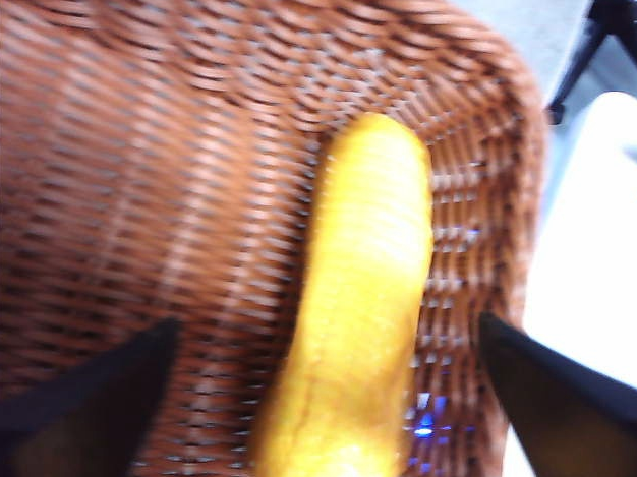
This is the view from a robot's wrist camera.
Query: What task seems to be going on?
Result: Picking up or placing a yellow item
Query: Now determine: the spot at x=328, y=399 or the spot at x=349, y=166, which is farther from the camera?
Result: The spot at x=349, y=166.
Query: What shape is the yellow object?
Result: Long, rounded and slightly curved
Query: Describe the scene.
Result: A long yellow object, possibly a vegetable or fruit, lies in a reddish-brown woven basket. Dark, blurry gripper fingers show at the lower left and right edges. A white object with rounded corners sits outside the basket on the right.
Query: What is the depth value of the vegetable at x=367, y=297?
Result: 13.0 cm.
